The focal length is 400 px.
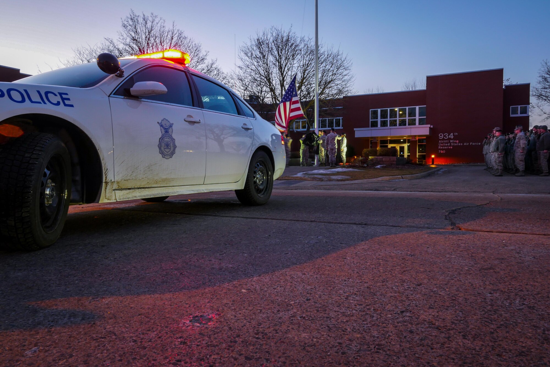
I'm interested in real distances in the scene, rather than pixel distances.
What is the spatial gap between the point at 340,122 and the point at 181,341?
41012 mm

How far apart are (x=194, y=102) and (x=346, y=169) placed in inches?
471

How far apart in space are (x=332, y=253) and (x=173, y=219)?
210 centimetres

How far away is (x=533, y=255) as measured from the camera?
271 centimetres

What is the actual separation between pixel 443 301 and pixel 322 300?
56cm

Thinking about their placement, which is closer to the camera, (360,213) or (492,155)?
(360,213)

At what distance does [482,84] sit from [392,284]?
38.8 meters

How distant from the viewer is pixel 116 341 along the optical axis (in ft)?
4.89

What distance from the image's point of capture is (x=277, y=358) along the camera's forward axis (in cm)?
138

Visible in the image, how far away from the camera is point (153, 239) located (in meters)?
3.22

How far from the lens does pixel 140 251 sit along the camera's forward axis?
9.27 ft

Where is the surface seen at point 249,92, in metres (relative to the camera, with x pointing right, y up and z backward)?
(-1.97, 7.05, -30.91)

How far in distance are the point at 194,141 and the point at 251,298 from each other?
2432 mm

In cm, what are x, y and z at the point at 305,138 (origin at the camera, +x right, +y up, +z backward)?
(162, 241, -2145)

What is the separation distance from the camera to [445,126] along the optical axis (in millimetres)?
36594

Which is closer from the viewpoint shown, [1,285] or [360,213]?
[1,285]

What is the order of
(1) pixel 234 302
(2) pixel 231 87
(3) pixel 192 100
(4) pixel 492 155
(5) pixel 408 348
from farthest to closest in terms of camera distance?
(2) pixel 231 87 > (4) pixel 492 155 > (3) pixel 192 100 > (1) pixel 234 302 > (5) pixel 408 348

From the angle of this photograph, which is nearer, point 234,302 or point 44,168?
point 234,302

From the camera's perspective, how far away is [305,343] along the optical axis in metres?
1.48

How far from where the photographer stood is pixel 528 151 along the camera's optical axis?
1495 cm

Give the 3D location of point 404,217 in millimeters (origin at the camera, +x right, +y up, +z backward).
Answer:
(1432, -374, -4406)

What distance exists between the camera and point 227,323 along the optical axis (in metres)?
1.66

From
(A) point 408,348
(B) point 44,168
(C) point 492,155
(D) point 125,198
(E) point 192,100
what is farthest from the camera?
(C) point 492,155
